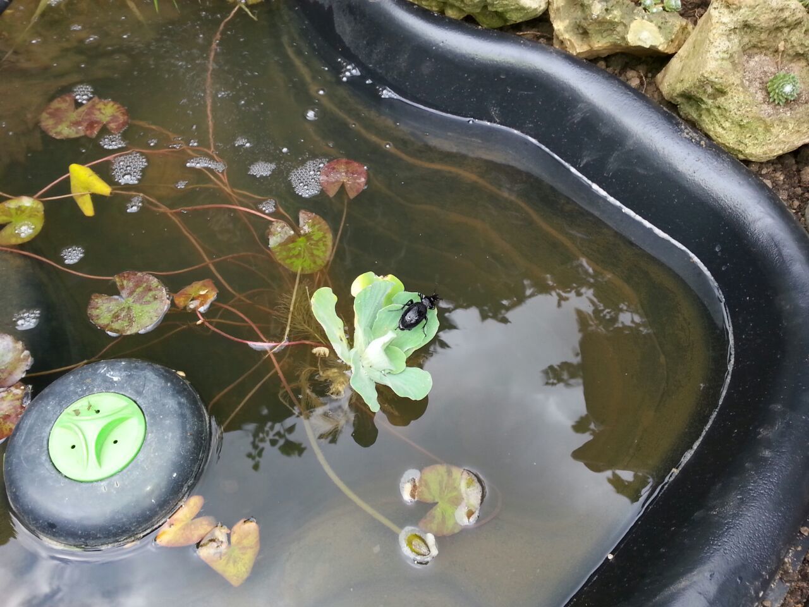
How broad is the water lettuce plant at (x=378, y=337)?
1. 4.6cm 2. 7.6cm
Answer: 2
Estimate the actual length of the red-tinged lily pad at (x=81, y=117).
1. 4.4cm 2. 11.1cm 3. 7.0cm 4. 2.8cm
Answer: 3
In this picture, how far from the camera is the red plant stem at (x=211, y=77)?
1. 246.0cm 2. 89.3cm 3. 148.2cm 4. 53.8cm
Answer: 4
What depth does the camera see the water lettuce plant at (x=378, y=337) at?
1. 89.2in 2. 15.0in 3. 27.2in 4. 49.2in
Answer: 2
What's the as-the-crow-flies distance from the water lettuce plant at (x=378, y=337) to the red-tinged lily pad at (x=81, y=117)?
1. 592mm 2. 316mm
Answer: 2
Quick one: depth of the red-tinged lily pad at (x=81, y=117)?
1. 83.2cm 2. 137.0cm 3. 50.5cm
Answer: 3
